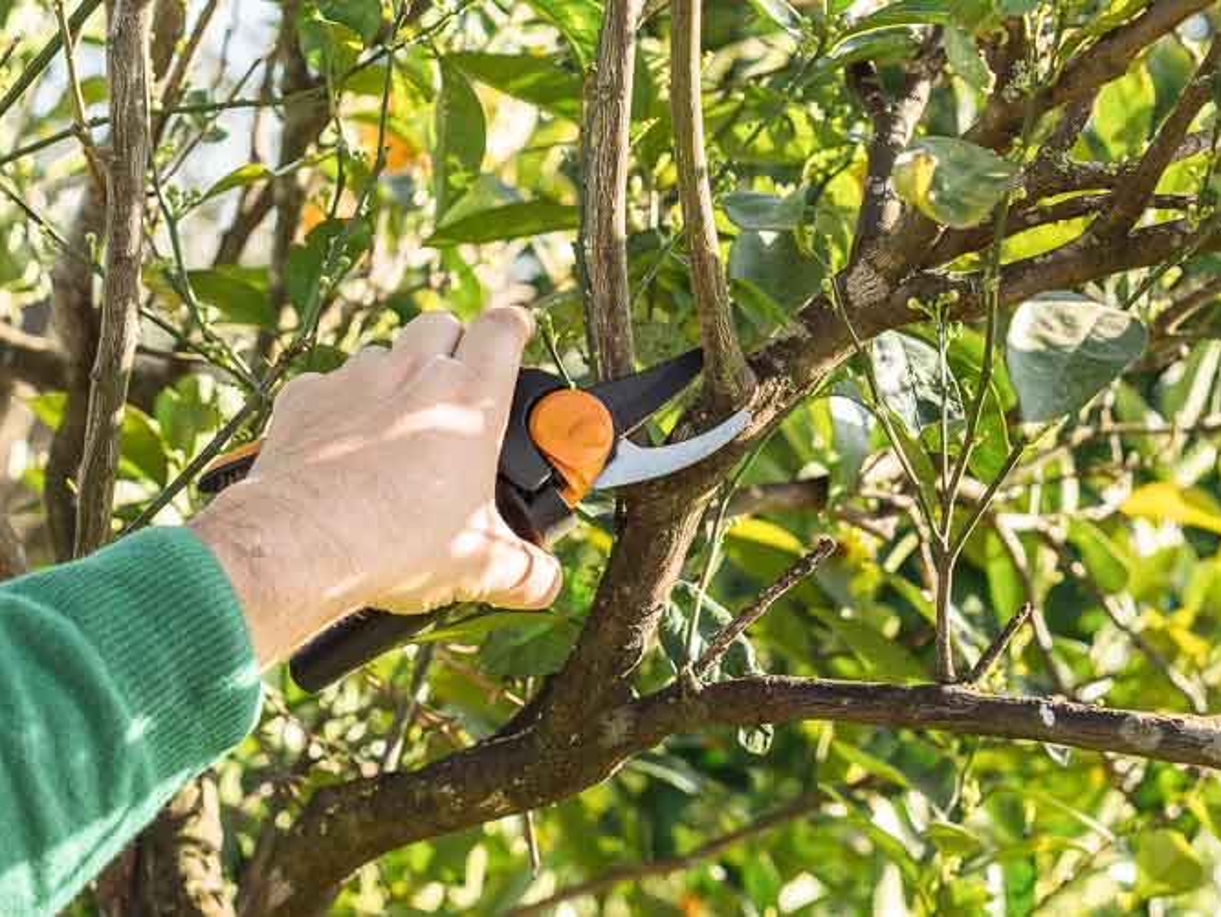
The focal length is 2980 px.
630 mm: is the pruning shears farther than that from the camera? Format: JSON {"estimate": true}
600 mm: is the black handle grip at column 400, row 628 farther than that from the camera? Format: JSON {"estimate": true}
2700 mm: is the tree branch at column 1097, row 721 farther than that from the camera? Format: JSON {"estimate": false}
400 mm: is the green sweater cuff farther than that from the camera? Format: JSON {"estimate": true}
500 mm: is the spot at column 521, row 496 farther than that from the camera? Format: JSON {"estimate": true}
